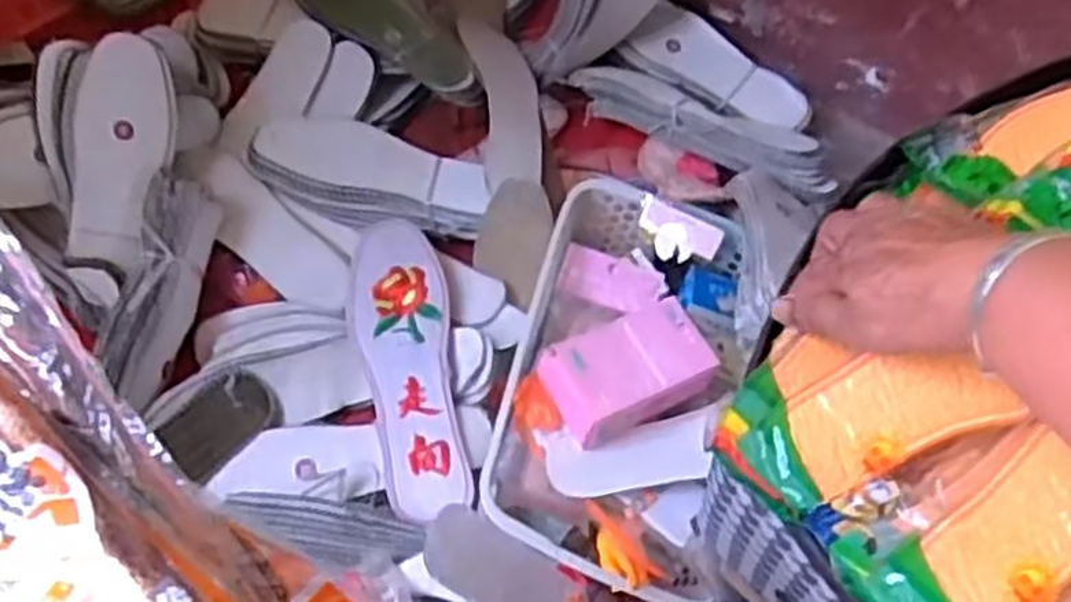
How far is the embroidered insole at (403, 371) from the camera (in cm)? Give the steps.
Edge pixels: (385, 220), (424, 523)
Real span ≈ 23.9 cm
Span in pixels = √((424 − 385)² + (523 − 220)²) = 305 px
Focal length ≈ 980 px
Depth = focal length × real span / span in pixels = 980 × 23.9 / 305 = 76.8 cm
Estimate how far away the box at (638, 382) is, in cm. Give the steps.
Edge pixels: (555, 405), (700, 333)
Real span ≈ 11.3 cm
Span in pixels = √((700 − 555)² + (405 − 333)²) = 162 px
Depth = focal length × real span / span in pixels = 980 × 11.3 / 162 = 68.4 cm
